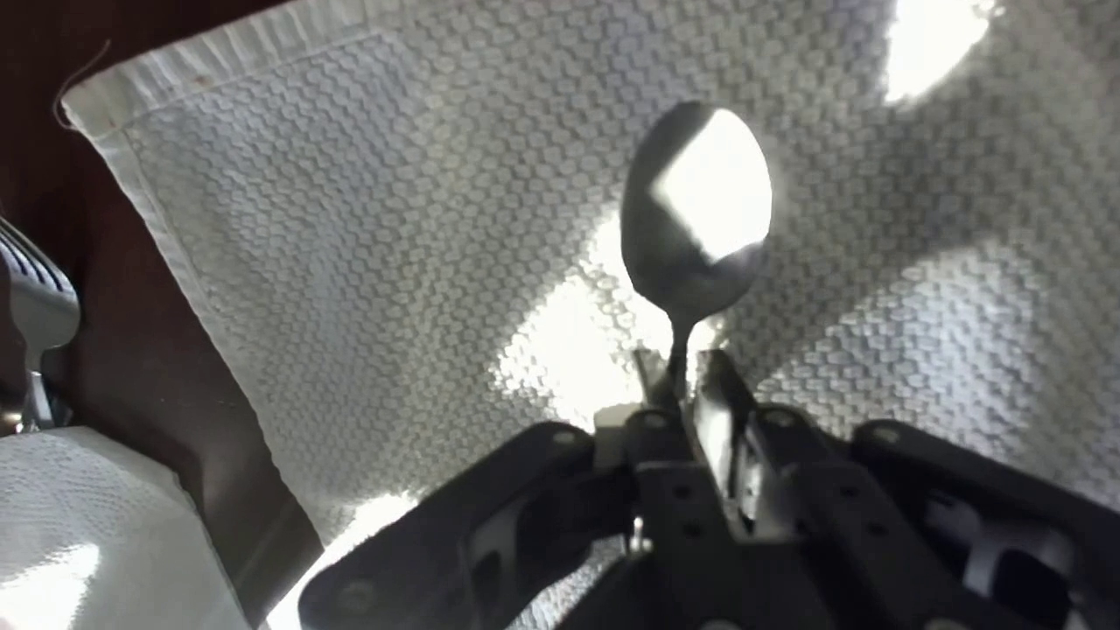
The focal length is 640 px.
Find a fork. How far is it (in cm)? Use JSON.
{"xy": [44, 310], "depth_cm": 22.3}
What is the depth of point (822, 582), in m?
0.088
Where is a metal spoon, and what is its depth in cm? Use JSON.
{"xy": [700, 255], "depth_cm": 14.0}
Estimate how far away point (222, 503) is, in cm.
25.3
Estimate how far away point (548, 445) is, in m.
0.116
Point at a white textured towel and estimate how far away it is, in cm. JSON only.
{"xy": [367, 192], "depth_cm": 17.1}
